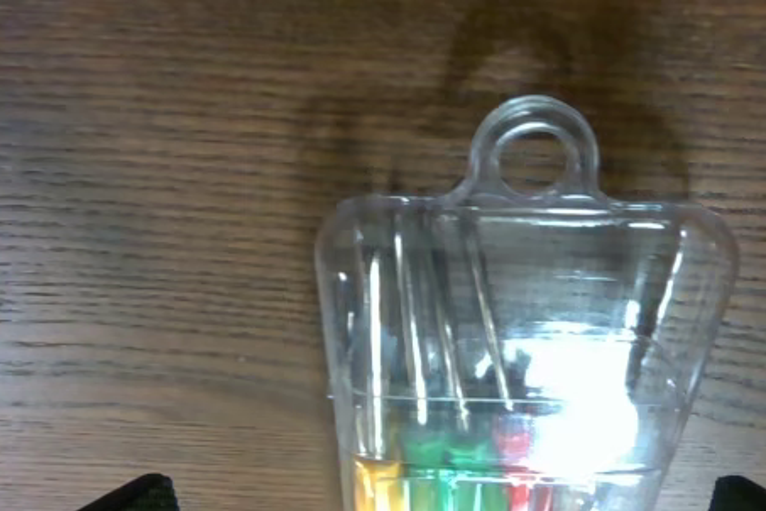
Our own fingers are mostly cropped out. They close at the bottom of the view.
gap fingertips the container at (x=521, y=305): 43 millimeters
